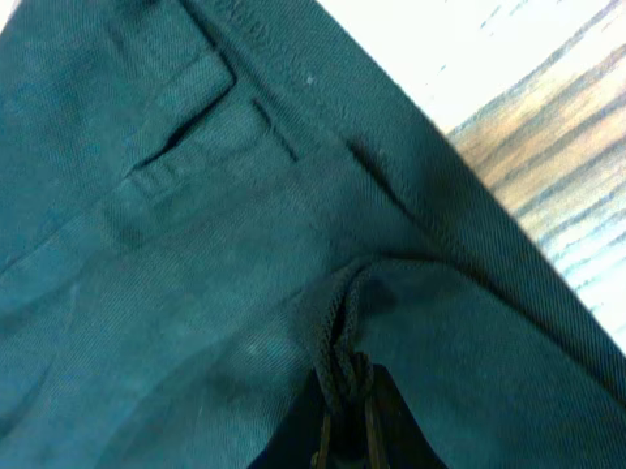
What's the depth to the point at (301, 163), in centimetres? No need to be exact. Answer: About 12 centimetres from the camera.
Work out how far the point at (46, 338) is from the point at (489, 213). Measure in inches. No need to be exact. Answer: Looks like 6 inches.
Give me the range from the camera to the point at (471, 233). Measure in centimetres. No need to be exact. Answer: I'd say 11 centimetres.
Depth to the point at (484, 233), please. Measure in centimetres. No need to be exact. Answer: That's 11 centimetres.
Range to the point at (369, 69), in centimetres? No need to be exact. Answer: 11 centimetres from the camera.
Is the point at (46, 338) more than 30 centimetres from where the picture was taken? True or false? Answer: false
